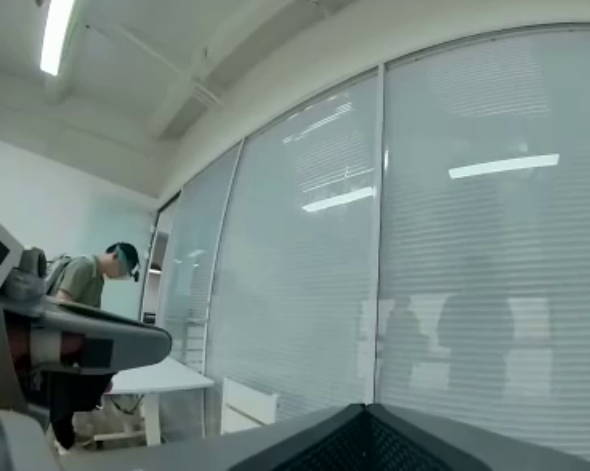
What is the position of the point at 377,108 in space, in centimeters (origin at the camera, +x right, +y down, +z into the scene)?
(30.9, -54.4, 95.4)

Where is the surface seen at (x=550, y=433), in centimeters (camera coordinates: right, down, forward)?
(55.3, 43.4, 22.3)

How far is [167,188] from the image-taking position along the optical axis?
286.0 centimetres

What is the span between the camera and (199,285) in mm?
1536

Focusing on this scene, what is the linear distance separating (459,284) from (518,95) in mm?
684

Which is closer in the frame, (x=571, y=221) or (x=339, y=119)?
(x=571, y=221)

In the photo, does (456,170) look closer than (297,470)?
No

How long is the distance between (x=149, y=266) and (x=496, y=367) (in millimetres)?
3260

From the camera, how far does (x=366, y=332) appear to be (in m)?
0.664

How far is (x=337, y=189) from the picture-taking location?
0.946 m

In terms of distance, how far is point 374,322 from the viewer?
65.1cm

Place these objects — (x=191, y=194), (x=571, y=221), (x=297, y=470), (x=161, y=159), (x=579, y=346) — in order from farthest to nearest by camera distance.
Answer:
1. (x=161, y=159)
2. (x=191, y=194)
3. (x=571, y=221)
4. (x=579, y=346)
5. (x=297, y=470)

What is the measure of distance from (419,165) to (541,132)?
1.312ft

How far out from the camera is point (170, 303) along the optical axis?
186.3cm

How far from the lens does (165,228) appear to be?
2679 mm

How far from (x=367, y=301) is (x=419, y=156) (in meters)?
0.519

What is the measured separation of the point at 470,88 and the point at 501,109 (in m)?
0.159

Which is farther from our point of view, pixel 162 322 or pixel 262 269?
pixel 162 322

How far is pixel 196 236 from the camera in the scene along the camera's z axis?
179.1 cm

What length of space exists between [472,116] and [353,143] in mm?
461

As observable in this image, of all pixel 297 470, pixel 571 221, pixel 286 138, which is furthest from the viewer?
pixel 286 138

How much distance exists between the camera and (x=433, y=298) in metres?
0.563

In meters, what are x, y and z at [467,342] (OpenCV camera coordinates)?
(0.422, 0.258, 0.459)
